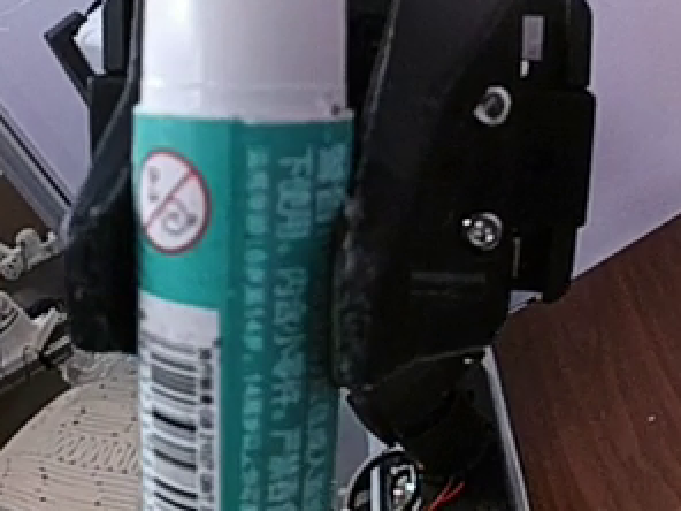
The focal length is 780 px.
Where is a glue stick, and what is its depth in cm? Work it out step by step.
Pixel: (242, 123)
Opposite edges: (141, 285), (327, 285)
Apparent span = 327 − 141 = 186 px
True span ≈ 1.9 cm
Depth = focal length × true span ÷ apparent span = 780 × 1.9 ÷ 186 = 8.0 cm
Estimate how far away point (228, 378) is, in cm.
7.6
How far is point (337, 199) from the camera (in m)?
0.08
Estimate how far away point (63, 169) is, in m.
0.74
